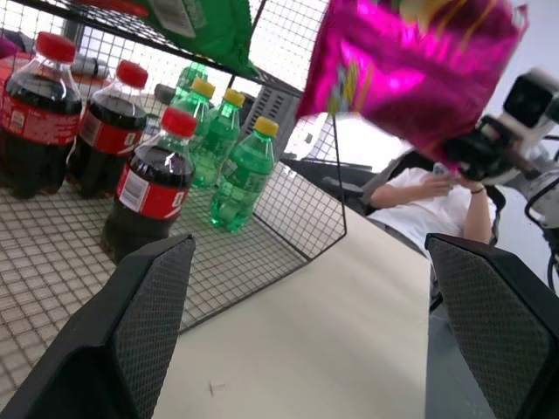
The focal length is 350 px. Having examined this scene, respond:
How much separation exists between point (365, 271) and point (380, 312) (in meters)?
0.094

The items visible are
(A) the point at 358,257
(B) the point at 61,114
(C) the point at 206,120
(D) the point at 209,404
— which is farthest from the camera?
(A) the point at 358,257

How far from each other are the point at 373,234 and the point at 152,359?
0.710 m

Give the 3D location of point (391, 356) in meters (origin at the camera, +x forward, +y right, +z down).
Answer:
(0.406, 0.134, 0.172)

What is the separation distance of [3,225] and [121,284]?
0.308 metres

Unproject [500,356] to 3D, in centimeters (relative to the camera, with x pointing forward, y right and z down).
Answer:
(7.0, 4.6, 3.0)

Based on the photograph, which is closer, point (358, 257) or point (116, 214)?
point (116, 214)

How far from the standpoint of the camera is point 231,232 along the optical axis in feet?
1.530

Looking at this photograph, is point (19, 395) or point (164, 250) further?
point (164, 250)

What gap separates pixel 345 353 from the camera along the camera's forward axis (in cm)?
37.0

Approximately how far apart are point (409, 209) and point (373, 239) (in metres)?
0.768

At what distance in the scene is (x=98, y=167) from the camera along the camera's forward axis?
35.5 centimetres

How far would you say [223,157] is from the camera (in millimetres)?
502

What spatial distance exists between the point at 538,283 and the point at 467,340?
0.022 m

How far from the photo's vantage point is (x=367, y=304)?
1.579 feet

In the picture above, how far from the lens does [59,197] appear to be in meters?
0.355

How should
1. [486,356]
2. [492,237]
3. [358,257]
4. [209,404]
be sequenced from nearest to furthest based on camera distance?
1. [486,356]
2. [209,404]
3. [358,257]
4. [492,237]

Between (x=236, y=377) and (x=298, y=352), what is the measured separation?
8.0 cm

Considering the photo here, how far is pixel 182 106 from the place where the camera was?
0.431 meters

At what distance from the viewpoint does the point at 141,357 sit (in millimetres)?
67

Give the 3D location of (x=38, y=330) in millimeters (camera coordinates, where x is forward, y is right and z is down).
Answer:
(238, -168, 83)

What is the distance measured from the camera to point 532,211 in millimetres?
425
